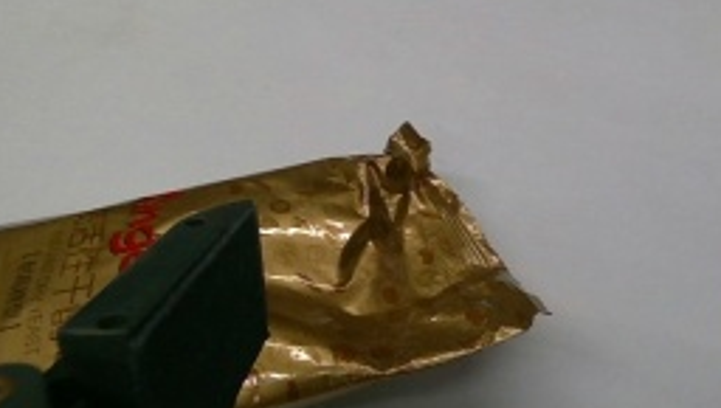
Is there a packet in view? yes
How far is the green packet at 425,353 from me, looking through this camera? I don't see the green packet anywhere in the frame.
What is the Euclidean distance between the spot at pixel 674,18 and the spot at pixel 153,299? 309 mm
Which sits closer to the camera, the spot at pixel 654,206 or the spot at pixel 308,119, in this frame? the spot at pixel 654,206
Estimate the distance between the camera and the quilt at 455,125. I can't answer that: there isn't a quilt in the photo.
